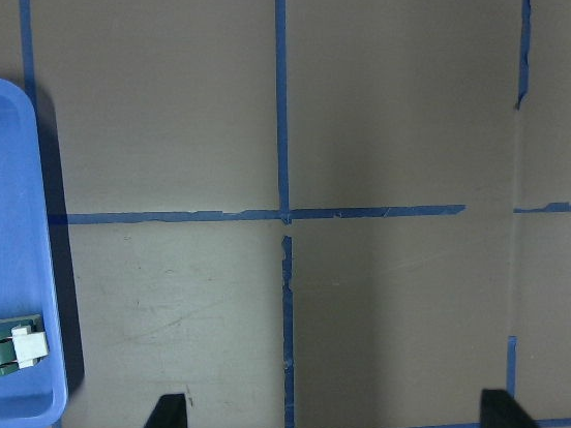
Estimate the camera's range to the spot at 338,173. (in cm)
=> About 48.3 cm from the camera.
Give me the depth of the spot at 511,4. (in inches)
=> 18.8 in or so.
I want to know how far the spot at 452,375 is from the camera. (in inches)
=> Looks like 20.0 in.
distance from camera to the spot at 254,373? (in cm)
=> Around 49.7 cm.
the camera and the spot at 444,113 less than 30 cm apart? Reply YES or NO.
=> NO
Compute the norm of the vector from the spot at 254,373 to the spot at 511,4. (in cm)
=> Looks like 45.3 cm.
